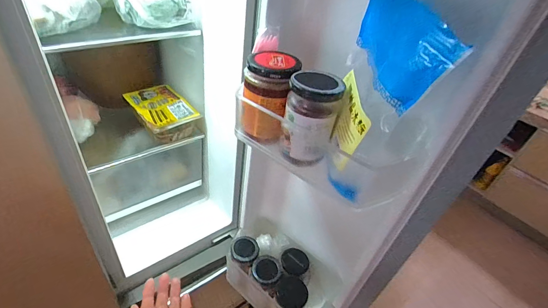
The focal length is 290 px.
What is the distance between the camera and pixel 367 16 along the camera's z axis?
313mm

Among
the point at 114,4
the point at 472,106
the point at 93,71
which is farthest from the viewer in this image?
the point at 93,71

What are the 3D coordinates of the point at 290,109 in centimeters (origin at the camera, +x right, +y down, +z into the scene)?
(1.7, -4.9, 31.6)

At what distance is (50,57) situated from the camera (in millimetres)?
650

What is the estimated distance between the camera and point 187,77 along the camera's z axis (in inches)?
26.46

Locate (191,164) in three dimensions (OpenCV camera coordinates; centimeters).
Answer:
(-23.7, 3.1, 80.3)

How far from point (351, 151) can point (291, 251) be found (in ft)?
1.248

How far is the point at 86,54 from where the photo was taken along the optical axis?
2.118ft

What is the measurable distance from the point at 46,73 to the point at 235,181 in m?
0.442

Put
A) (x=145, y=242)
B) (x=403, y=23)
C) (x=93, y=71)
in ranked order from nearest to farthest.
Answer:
(x=403, y=23) → (x=93, y=71) → (x=145, y=242)

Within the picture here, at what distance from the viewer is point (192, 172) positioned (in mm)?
808

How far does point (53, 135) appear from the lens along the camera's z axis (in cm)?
36.7

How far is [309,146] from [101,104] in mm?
647

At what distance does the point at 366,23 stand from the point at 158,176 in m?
0.631

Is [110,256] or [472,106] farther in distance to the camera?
[110,256]

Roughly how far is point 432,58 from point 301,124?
0.135 m

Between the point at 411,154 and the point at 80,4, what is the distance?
0.541 m

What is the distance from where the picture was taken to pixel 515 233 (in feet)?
6.613

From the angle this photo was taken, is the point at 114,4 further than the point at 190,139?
No

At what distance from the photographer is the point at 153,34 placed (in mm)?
565

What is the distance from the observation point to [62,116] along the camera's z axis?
364 millimetres

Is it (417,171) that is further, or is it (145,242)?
(145,242)

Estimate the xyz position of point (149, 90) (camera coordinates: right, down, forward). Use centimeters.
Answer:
(-32.9, -16.8, 73.2)
